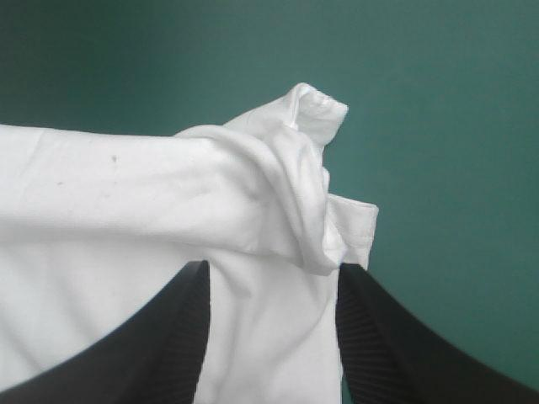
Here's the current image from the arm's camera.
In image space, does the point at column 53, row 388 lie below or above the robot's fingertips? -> Below.
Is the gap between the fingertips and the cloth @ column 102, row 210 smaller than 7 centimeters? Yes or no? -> No.
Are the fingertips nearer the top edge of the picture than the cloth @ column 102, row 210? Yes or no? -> No.
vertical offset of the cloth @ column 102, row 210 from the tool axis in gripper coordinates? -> Down 2.1 centimeters.
